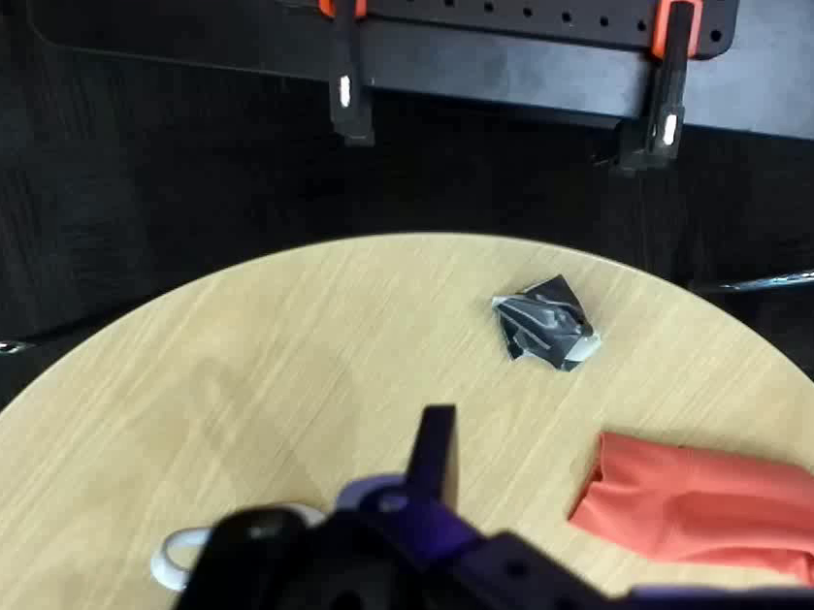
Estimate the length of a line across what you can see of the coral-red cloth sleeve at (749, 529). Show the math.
True span: about 9.3 cm
Edge pixels: (742, 568), (764, 459)
Span in the image = sqrt((764 - 742)^2 + (568 - 459)^2) = 111 px
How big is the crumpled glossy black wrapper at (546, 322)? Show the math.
True span: about 7.0 cm
Edge pixels: (532, 286), (564, 370)
Span in the image = sqrt((564 - 532)^2 + (370 - 286)^2) = 90 px
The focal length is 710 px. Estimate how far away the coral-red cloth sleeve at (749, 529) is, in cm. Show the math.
Depth = focal length * true span / span in the image = 710 * 9.3 / 111 = 59.5 cm
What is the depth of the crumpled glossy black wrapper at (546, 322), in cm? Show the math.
Depth = focal length * true span / span in the image = 710 * 7.0 / 90 = 55.2 cm
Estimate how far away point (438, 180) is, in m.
1.316
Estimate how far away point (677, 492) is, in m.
0.589
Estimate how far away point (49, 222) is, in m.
1.245
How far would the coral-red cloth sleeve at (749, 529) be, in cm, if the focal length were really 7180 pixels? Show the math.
Depth = focal length * true span / span in the image = 7180 * 9.3 / 111 = 601.6 cm
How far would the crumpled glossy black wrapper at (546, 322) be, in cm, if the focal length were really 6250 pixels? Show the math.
Depth = focal length * true span / span in the image = 6250 * 7.0 / 90 = 486.1 cm
